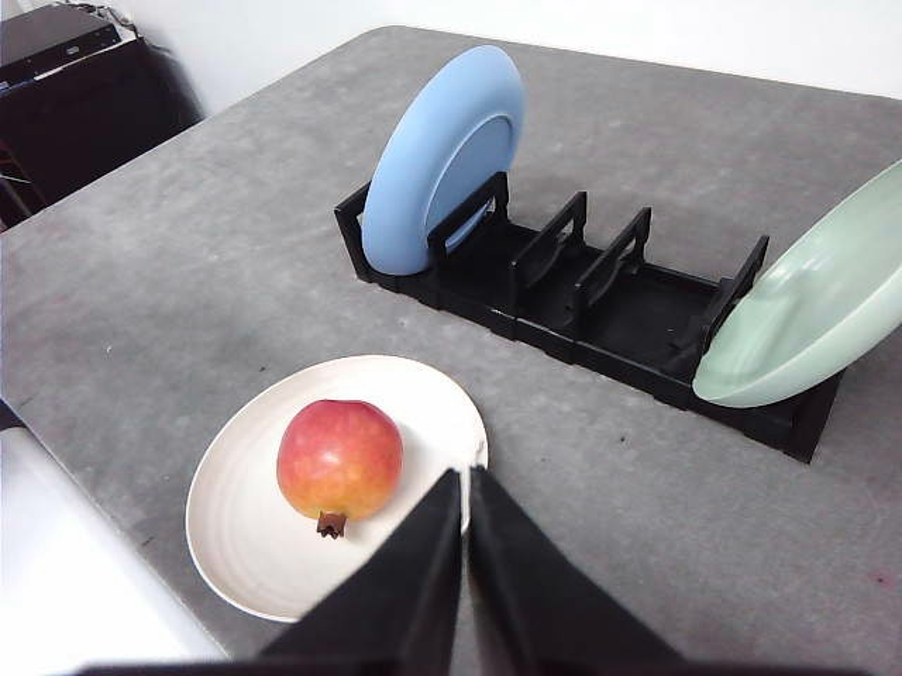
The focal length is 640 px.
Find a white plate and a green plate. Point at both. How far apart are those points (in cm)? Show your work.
White plate: pixel (261, 555), depth ≈ 40.5 cm
Green plate: pixel (825, 303), depth ≈ 42.3 cm
Difference across the image ≈ 40.0 cm
Depth difference = 42.3 - 40.5 = 1.8 cm
Distance = sqrt(difference across the image^2 + depth difference^2) = sqrt(40.0^2 + 1.8^2) = 40.0 cm
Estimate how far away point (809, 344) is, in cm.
30.5
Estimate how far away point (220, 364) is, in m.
0.55
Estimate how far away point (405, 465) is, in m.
0.44
